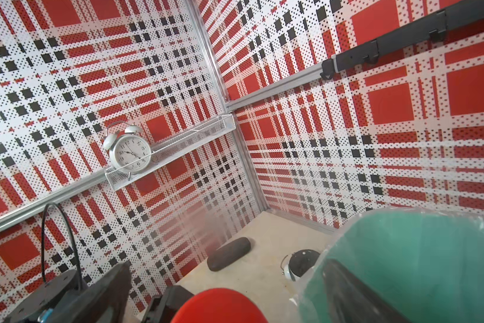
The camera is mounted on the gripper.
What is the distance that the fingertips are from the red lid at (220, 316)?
1.2 inches
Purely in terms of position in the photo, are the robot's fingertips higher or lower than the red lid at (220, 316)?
higher
